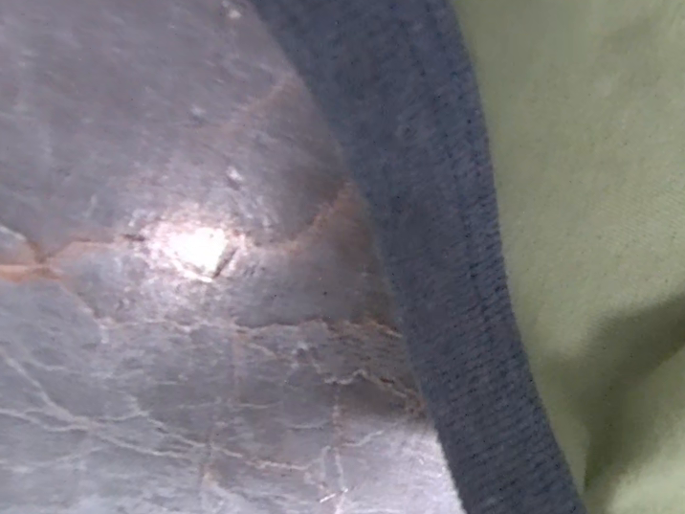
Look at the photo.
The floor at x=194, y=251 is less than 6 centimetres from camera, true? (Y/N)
N
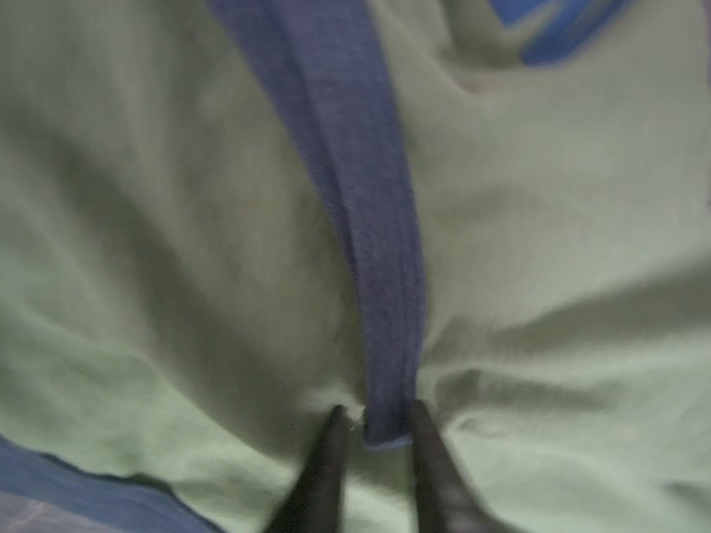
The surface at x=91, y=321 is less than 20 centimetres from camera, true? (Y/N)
Y
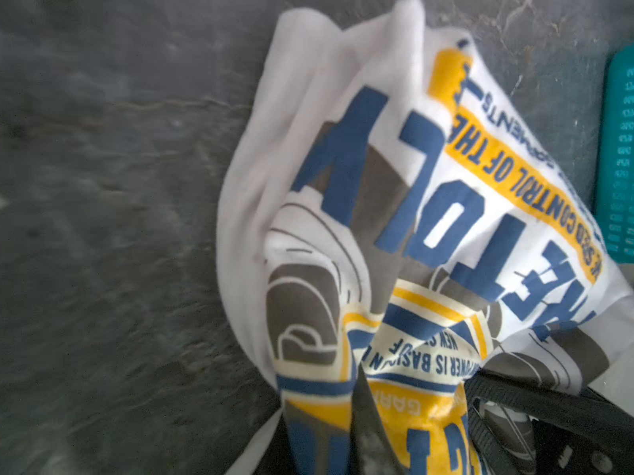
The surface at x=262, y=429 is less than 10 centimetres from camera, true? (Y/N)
Y
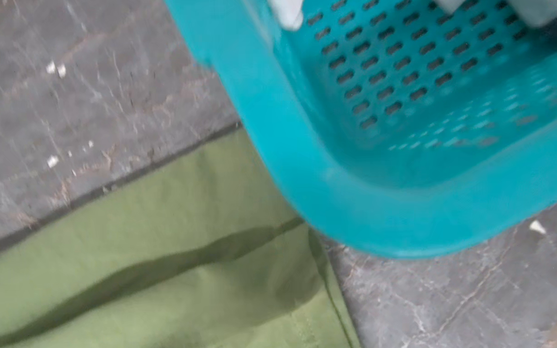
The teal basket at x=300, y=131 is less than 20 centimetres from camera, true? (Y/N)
Y
